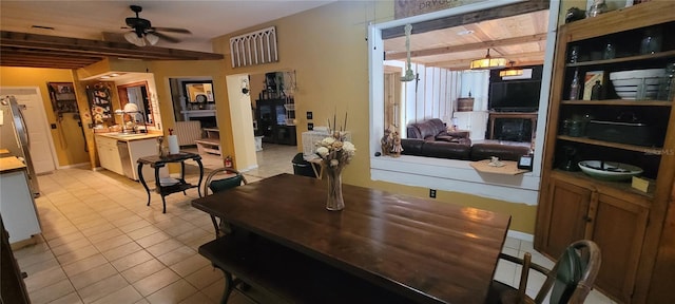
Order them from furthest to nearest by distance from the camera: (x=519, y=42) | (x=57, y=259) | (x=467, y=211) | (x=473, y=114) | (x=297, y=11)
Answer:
1. (x=473, y=114)
2. (x=519, y=42)
3. (x=297, y=11)
4. (x=57, y=259)
5. (x=467, y=211)

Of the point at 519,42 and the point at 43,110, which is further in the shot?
the point at 43,110

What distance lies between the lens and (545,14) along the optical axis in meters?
3.33

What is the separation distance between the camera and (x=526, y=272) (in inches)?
47.1

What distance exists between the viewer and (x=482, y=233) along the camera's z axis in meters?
1.38

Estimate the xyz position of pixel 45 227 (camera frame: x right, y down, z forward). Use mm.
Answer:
(-3592, 929, 3408)

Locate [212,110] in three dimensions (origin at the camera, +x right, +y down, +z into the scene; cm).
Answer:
(-400, -133, 885)

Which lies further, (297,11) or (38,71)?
(38,71)

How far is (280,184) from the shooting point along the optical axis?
90.6 inches

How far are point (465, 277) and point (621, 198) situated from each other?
154 centimetres

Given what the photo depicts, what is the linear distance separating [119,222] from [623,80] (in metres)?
5.09

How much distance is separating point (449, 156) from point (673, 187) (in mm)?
1843

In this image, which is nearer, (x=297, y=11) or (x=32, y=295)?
(x=32, y=295)

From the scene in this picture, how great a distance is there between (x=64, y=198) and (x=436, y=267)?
573 centimetres

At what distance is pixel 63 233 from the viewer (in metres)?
3.21

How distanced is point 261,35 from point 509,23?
349 centimetres

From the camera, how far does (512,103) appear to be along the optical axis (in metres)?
8.02

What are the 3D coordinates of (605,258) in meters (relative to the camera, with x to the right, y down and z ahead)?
(1.88, 0.74, 1.94)

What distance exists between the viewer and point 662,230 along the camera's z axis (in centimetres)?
161

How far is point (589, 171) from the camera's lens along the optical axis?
2.04 m

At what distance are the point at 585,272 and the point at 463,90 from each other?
9058 mm

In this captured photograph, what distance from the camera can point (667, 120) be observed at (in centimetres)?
187

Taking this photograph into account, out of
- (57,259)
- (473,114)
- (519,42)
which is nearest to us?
(57,259)
